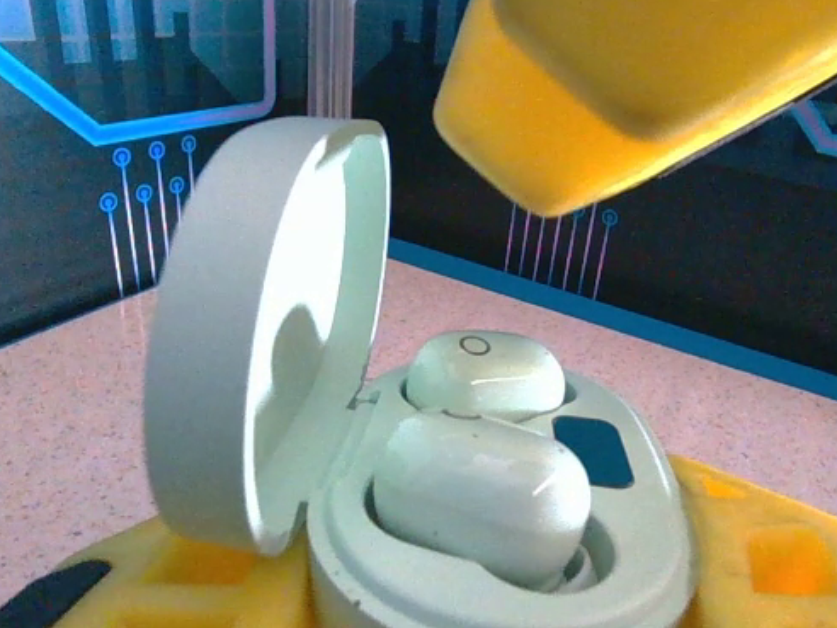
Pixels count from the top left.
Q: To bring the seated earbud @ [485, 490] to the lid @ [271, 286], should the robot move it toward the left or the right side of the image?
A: left
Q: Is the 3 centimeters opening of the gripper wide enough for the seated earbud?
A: yes
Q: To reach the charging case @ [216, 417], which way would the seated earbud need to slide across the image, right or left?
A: left
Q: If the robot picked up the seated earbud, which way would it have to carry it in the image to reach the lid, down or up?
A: up
